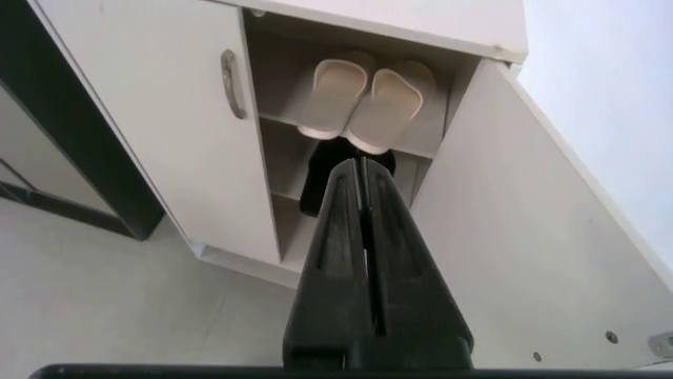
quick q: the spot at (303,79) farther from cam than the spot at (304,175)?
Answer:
no
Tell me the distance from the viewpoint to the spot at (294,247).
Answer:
~89.6 centimetres
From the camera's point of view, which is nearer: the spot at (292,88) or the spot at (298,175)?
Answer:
the spot at (292,88)
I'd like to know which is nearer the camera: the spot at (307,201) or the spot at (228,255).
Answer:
the spot at (307,201)
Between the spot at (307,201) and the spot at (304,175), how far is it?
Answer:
~7.2 centimetres
